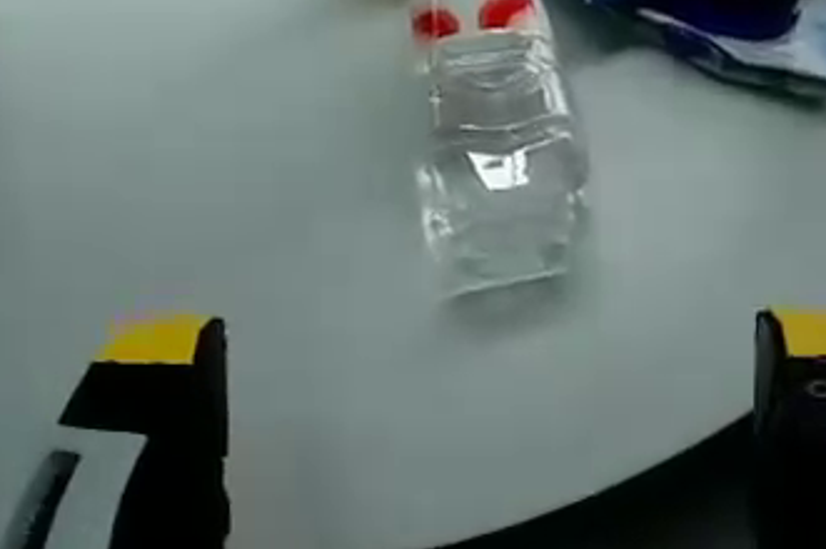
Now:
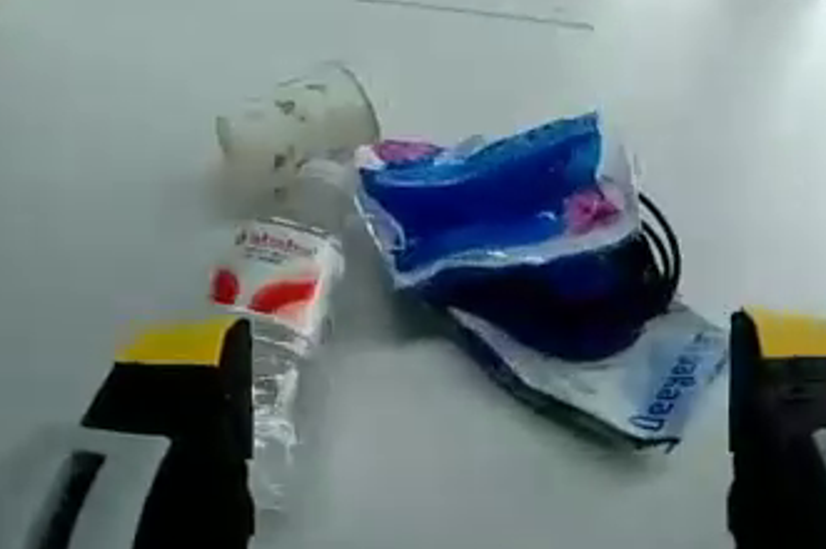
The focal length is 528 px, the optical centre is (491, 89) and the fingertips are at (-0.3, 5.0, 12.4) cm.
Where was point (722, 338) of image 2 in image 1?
out of view
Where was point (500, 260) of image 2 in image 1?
out of view
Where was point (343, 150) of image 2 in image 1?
out of view
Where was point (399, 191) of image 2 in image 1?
out of view
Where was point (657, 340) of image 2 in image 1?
[814, 16]
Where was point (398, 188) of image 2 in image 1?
out of view
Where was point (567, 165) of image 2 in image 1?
out of view
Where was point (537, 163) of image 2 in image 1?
out of view
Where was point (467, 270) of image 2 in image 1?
out of view
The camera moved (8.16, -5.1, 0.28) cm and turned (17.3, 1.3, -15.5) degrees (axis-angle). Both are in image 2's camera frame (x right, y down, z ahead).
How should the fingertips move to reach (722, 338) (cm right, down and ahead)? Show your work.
Match in image 1: out of view, so can't triangulate
Estimated depth ≈ 25.3 cm
Right of the camera ≈ 13.0 cm
Down from the camera ≈ 14.0 cm
From the fingertips = (right, down, depth) - fingertips = (13.0, 14.0, 25.3) - (-0.3, 5.0, 12.4) = (13.3, 9.0, 12.9) cm
Between the fingers? no
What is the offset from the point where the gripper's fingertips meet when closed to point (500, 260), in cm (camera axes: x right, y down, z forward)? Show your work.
Match in image 1: out of view, so can't triangulate
Estimated depth ≈ 24.1 cm
Right of the camera ≈ 0.4 cm
Down from the camera ≈ 8.1 cm
From the fingertips = (right, down, depth) - fingertips = (0.4, 8.1, 24.1) - (-0.3, 5.0, 12.4) = (0.7, 3.1, 11.7) cm
Between the fingers? no
